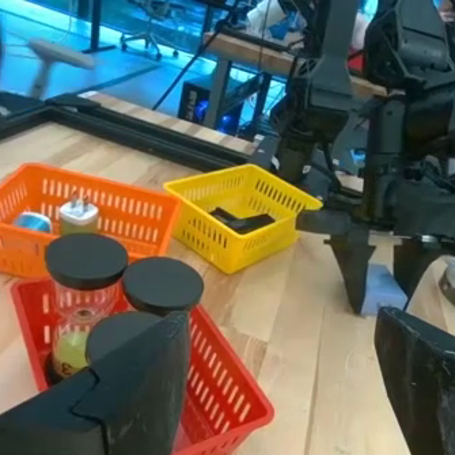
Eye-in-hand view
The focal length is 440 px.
Input: Report the distance the black lid at column 87, row 258 lies ahead of the fingertips along the gripper's heading. Tell me briefly.
Output: About 13.5 centimeters along the axis.
Input: Gripper vs the red basket at column 228, row 409 in the camera picture: move up or move down to point straight at it? Tell me briefly.
Output: Down, in the image.
Input: How far forward of the tool tip is the red basket at column 228, row 409, along the tool axis? Tell me briefly.
Output: Roughly 12.7 centimeters.
